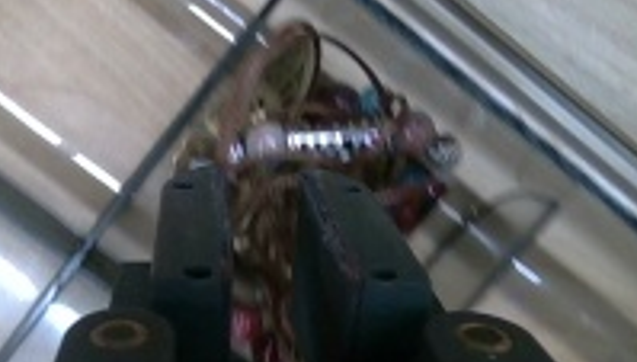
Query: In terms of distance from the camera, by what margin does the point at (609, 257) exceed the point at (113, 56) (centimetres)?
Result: ~2.2 cm
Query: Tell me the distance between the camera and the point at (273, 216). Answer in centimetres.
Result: ~12.6 cm
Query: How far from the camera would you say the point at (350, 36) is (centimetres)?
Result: ~14.2 cm
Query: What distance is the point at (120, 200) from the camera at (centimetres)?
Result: ~14.0 cm
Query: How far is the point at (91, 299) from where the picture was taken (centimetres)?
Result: ~14.3 cm
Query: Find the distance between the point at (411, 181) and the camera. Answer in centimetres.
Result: ~14.0 cm
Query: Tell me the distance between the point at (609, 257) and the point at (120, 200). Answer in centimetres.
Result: ~10.4 cm
